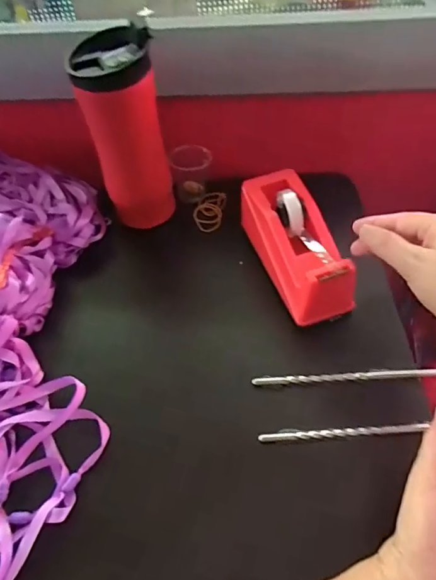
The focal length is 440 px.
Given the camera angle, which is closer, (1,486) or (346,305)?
(1,486)

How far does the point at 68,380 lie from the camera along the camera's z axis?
0.384 metres

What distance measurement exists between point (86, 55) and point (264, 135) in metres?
0.217

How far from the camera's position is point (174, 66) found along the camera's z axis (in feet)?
2.250

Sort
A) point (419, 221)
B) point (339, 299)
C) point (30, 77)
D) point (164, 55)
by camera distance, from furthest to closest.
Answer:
point (30, 77), point (164, 55), point (339, 299), point (419, 221)

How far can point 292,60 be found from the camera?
72.0 cm

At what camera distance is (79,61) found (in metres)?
0.402

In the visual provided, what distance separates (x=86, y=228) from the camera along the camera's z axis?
482 mm

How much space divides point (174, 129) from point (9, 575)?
437 millimetres

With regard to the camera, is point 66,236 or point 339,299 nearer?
point 339,299

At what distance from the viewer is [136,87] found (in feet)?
1.294

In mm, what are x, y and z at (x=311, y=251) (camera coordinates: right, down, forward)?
(85, -35, 404)

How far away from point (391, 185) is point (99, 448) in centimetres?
46.3

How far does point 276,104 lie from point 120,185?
20.4 cm

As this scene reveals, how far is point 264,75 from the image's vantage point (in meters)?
0.732

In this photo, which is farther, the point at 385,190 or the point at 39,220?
the point at 385,190

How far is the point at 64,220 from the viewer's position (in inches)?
18.88

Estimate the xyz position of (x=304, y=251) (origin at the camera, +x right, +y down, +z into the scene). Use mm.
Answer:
(80, -36, 412)

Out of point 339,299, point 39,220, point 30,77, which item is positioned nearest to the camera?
point 339,299

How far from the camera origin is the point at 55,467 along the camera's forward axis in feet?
1.185

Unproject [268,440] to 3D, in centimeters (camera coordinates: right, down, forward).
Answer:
(4.1, 12.3, 36.3)

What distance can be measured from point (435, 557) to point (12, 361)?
1.165 feet

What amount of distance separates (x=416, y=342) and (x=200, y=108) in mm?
333
